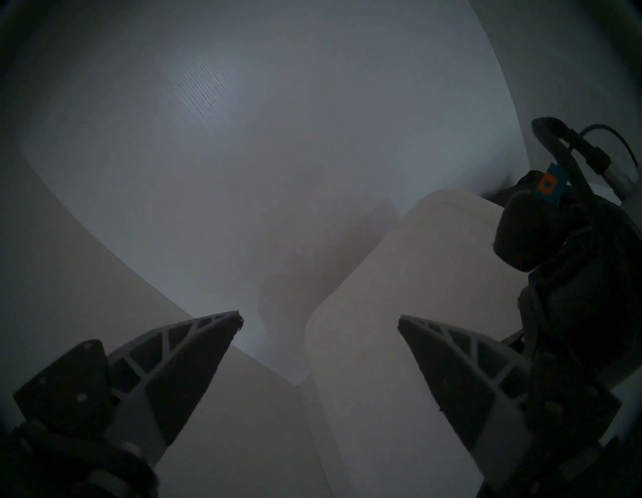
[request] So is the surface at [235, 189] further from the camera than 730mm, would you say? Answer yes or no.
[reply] No
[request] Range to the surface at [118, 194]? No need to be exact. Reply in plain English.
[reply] Around 370mm.
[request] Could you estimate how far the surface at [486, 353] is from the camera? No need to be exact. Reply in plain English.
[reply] It's about 70mm away.
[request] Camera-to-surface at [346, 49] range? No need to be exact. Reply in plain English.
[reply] Estimated at 406mm.
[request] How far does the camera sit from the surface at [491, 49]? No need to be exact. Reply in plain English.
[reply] About 486mm from the camera.
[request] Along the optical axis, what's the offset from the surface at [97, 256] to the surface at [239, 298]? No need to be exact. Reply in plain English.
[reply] The surface at [239, 298] sits 159mm further back.
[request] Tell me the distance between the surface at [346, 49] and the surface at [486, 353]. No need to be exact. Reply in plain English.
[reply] My estimate is 521mm.
